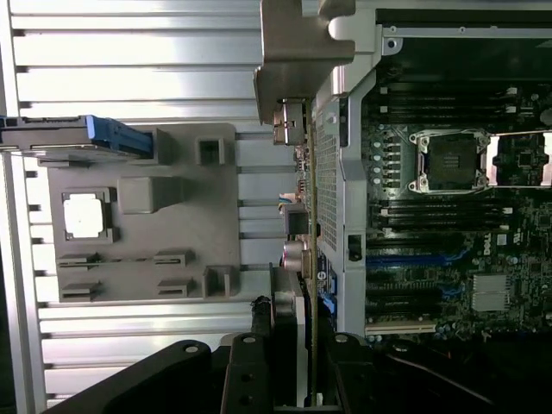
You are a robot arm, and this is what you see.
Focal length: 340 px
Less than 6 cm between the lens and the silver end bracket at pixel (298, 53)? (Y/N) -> N
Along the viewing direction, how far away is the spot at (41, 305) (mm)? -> Looking through the camera, the spot at (41, 305) is about 415 mm away.
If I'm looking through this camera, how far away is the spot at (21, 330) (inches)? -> The estimated depth of the spot at (21, 330) from the camera is 16.3 in.
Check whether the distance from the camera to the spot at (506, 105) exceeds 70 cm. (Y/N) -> N
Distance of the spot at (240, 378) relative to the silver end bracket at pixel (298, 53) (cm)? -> The straight-line distance between the silver end bracket at pixel (298, 53) and the spot at (240, 378) is 8.9 cm.
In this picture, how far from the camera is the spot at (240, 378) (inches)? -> The spot at (240, 378) has a depth from the camera of 3.3 in.
